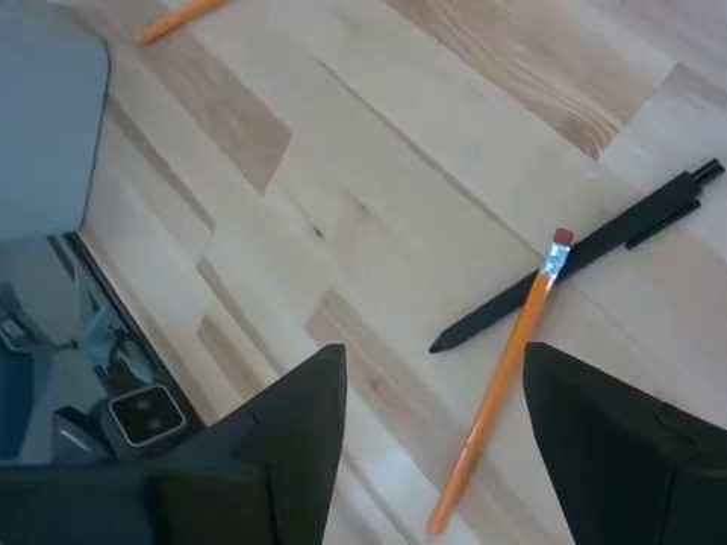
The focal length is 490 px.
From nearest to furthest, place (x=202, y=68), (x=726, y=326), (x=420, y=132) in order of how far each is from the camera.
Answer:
(x=726, y=326) < (x=420, y=132) < (x=202, y=68)

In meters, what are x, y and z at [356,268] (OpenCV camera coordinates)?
(-0.003, -0.002, 0.274)

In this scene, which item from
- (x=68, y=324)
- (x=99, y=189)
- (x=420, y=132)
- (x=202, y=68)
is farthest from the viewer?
(x=68, y=324)

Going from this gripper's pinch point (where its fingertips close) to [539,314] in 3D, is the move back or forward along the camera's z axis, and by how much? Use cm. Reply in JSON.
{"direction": "forward", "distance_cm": 9.4}

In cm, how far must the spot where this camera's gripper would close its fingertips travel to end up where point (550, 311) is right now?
12.2

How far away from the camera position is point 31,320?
1.81 m

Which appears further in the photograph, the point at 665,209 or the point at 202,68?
the point at 202,68

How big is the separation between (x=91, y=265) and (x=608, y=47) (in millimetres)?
450

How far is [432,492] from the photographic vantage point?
26.3cm

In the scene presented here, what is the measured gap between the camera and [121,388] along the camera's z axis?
39.0 centimetres

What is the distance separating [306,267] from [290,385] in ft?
0.71

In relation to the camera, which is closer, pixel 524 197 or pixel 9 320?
pixel 524 197

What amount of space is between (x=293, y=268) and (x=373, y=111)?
0.349ft

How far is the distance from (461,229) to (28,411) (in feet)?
6.09

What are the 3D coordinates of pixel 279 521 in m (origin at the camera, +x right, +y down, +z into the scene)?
(-0.011, 0.032, 0.063)

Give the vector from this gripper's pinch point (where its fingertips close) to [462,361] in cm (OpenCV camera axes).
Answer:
(3.3, 2.4, 13.3)

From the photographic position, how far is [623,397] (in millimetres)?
75

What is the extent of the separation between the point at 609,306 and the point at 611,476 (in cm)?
14.3

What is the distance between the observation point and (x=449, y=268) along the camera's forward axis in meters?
0.24

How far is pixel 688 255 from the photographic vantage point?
0.580 feet

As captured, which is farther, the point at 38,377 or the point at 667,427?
the point at 38,377

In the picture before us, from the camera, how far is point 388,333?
0.27 m

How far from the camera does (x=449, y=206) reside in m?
0.23

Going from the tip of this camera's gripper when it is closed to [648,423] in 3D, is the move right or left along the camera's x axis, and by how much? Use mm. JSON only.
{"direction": "right", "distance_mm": 24}

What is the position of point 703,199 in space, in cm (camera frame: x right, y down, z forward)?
(12.4, -2.7, 17.2)

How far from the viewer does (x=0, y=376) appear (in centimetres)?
160.8

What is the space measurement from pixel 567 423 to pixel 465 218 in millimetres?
157
